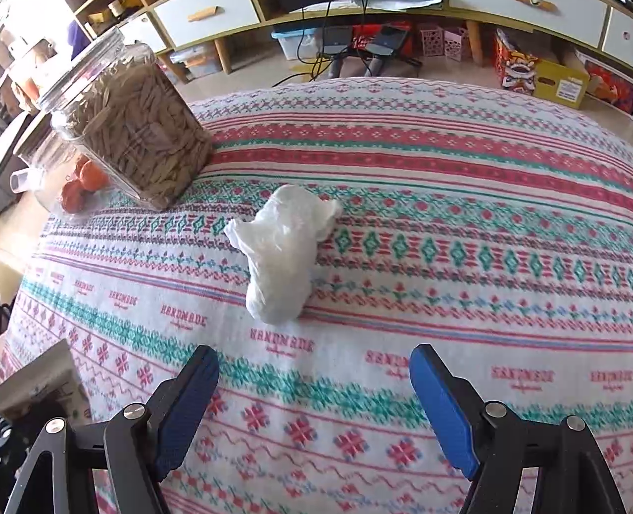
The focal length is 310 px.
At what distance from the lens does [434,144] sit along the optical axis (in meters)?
0.21

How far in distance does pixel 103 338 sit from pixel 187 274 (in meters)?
0.10

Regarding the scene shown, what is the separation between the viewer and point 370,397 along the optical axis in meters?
0.15

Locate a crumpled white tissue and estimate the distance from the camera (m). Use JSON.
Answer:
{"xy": [284, 248], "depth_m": 0.161}

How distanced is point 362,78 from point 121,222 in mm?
272

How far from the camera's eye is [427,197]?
0.19 meters

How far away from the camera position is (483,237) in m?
0.17

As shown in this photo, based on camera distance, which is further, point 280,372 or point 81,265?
point 81,265

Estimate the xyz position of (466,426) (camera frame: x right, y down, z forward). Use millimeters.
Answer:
(40, 44, 64)

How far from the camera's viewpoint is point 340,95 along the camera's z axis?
0.25m

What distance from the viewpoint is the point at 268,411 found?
15.4cm

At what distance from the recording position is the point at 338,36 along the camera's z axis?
0.72m

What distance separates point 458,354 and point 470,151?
0.15 meters

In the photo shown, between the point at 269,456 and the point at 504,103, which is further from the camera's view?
the point at 504,103

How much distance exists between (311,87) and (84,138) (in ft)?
0.68

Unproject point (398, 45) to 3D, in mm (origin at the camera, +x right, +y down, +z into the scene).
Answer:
(218, -572, 655)

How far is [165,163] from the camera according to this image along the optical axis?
21.9cm

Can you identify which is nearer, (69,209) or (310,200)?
(310,200)
